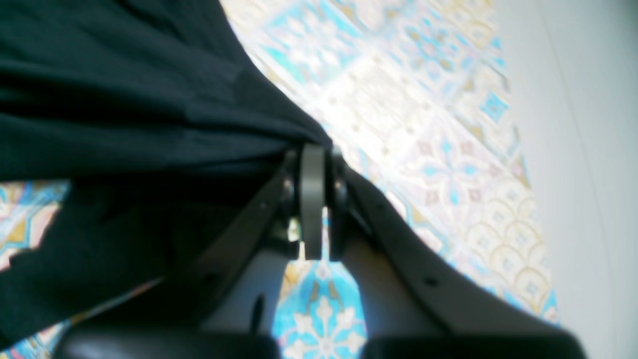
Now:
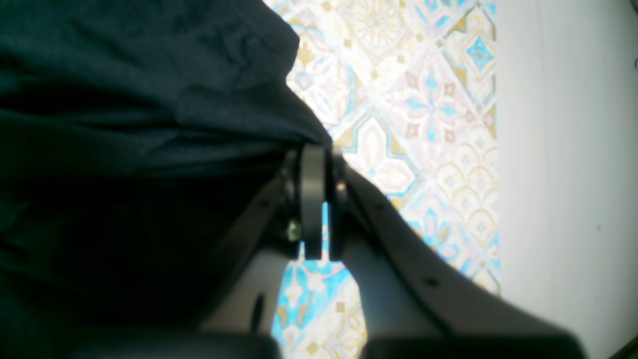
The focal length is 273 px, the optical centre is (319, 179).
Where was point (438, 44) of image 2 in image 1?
[447, 107]
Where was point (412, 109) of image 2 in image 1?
[429, 176]
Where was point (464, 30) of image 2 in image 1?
[472, 88]
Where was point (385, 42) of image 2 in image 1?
[392, 118]
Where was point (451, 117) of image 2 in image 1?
[473, 176]
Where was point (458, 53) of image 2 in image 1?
[470, 111]
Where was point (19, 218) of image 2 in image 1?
hidden
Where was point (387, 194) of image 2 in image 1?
hidden
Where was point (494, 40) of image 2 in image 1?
[508, 91]
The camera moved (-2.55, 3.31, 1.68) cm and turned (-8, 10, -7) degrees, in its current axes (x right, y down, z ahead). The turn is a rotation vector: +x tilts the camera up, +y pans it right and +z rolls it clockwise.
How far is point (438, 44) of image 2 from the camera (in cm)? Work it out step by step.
In image 1: (447, 107)
Lens distortion: small
With the camera's turn undone = (447, 107) rotated by (8, -10, 7) degrees = (407, 84)
Shift in y = 84 - 44 = 40 px
Pixels from centre = 84 - 179 = -95 px
Depth = (focal length · move down - pixels from centre · move ahead) / shift = (273 · 3.31 - (-95) · 1.68) / 40 = (903.63 - (-159.6)) / 40 = 1063.23 / 40 = 26.6 cm
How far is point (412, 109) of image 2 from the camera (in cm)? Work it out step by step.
In image 1: (429, 176)
Lens distortion: small
With the camera's turn undone = (429, 176) rotated by (8, -10, 7) degrees = (379, 149)
Shift in y = 149 - 109 = 40 px
Pixels from centre = 149 - 179 = -30 px
Depth = (focal length · move down - pixels from centre · move ahead) / shift = (273 · 3.31 - (-30) · 1.68) / 40 = (903.63 - (-50.4)) / 40 = 954.03 / 40 = 23.9 cm
